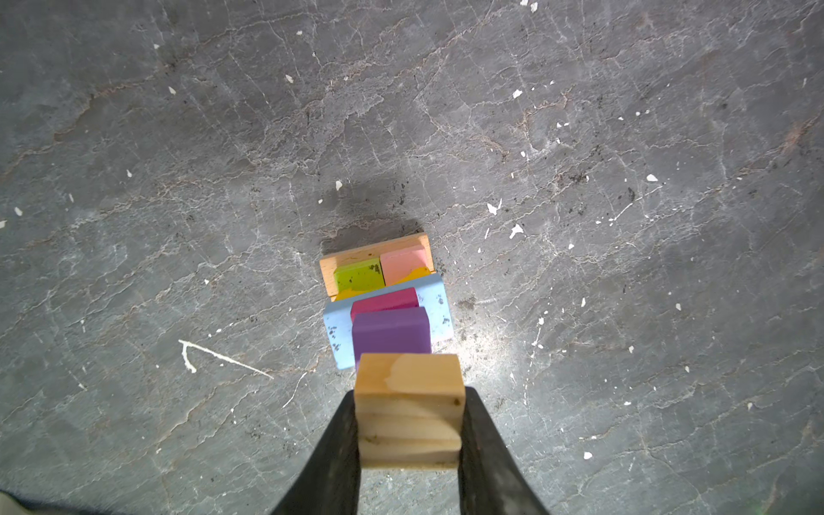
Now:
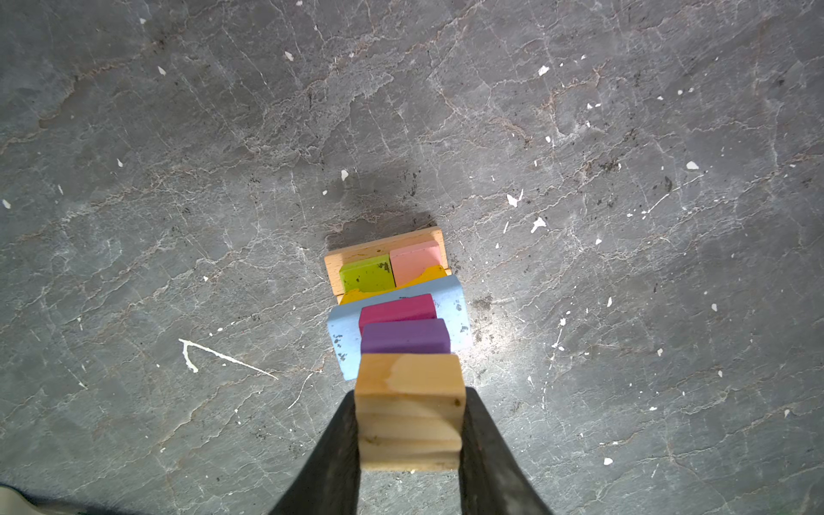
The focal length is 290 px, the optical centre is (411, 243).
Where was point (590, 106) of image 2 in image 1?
[559, 125]
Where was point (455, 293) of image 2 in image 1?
[437, 288]
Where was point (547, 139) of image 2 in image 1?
[522, 154]
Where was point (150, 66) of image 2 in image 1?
[162, 86]
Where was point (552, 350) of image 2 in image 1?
[532, 348]
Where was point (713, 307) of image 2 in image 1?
[677, 306]
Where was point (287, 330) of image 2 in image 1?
[283, 330]
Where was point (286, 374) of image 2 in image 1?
[282, 374]
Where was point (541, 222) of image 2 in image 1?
[518, 228]
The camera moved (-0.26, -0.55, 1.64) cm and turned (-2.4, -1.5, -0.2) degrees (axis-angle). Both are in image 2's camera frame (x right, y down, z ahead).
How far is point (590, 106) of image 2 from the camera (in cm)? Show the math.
Match in image 1: (559, 125)
Lens distortion: small, but non-square pixels can throw off triangulation
Depth by eye: about 18.5 cm
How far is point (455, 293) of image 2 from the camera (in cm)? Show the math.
Match in image 1: (437, 288)
Lens distortion: small
Corrected for the turn = (437, 288) rotated by (2.4, 1.5, 0.2) degrees = (444, 276)
Shift in y = 276 - 293 = -17 px
Pixels from centre = 276 - 243 = 33 px
Depth = (focal length * move down - pixels from centre * move ahead) / shift = (290 * (-0.55) - 33 * 1.64) / (-17) = (-159.5 - 54.12) / (-17) = -213.62 / (-17) = 12.6 cm
